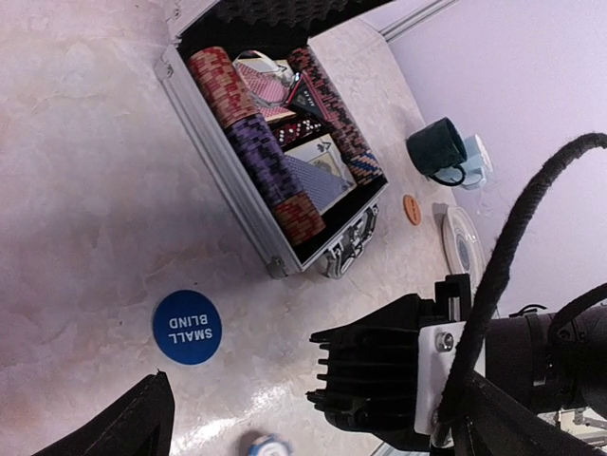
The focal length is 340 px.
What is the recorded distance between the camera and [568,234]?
0.60m

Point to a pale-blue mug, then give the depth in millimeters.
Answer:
(479,161), 561 millimeters

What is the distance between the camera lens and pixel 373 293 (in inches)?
14.21

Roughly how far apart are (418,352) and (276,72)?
0.929 ft

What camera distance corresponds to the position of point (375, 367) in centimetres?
10.1

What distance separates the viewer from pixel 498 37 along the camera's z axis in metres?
0.62

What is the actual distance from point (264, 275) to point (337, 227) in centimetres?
7.7

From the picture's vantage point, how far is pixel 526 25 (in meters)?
0.57

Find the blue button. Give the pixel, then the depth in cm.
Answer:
(188, 326), 19.9 cm

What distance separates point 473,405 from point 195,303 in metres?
0.18

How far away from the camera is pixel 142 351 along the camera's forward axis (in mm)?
176

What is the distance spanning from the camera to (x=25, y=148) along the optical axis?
0.15 meters

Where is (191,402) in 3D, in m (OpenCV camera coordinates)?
(-0.072, 0.110, 0.185)

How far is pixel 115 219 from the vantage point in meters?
0.19

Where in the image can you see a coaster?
[464, 242]

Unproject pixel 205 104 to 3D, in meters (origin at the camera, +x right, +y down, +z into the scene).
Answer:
(-0.072, -0.091, 0.226)

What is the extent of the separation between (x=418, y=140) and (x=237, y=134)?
41.5 cm

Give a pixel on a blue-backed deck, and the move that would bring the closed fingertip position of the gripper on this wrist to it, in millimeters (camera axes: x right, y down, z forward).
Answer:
(318,180), offset (11, -95, 213)

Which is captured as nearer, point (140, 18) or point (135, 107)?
point (135, 107)

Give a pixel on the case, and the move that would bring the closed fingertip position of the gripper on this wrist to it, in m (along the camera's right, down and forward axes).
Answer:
(214, 158), offset (-0.069, -0.104, 0.148)

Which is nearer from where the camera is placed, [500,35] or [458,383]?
[458,383]

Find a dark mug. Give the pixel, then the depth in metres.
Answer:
[437, 150], 0.535 metres

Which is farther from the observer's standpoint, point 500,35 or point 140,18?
point 500,35
